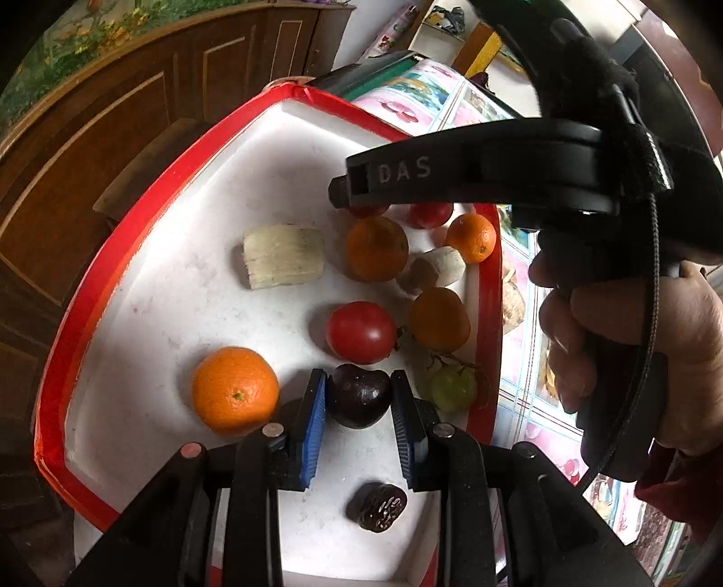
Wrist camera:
- Seen from the camera, which is farther off, the dark plum seen at (359, 395) or point (451, 97)?
- Point (451, 97).
- how far away is point (157, 220) from the camera in this shot
[millimetres]
- 111 mm.
- How much distance separates the camera from the dried date seen at (381, 505)? [millimetres]
- 96 mm.
- Depth reading at point (394, 107)? [millimetres]
- 248 mm.
- Which is closer: point (577, 381), the tomato seen at (361, 332)?
- Point (577, 381).
